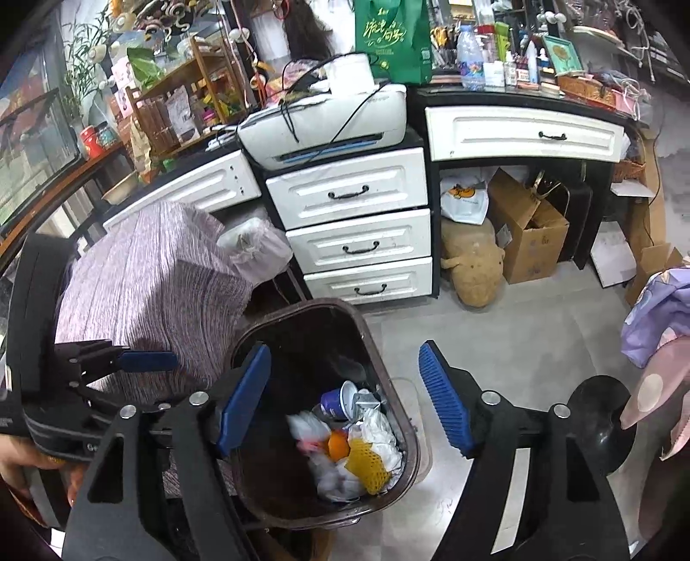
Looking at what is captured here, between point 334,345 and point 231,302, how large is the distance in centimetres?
18.8

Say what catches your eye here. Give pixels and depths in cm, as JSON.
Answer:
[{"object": "brown sack", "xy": [475, 266], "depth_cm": 81.2}, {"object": "printer", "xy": [327, 125], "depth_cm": 52.9}]

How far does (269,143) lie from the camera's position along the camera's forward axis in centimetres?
56.5

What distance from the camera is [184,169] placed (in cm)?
63.9

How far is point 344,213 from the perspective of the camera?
74.0cm

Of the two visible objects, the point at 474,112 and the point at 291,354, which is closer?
the point at 291,354

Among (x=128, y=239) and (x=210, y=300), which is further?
(x=128, y=239)

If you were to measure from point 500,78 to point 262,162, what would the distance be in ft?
2.49

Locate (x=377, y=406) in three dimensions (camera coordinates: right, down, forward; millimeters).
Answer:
(56, 224, 432)

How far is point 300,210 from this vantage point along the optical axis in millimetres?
737

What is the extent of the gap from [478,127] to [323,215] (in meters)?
0.50

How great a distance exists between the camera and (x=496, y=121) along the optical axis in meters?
0.52

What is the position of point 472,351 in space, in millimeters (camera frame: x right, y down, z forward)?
(425, 243, 800)

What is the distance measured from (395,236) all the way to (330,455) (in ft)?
1.98

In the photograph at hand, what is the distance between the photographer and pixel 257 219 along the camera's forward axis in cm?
76.9

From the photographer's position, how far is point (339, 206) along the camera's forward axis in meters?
0.72

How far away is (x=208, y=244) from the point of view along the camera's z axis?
0.36 m

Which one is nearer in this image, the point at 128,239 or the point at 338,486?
the point at 338,486
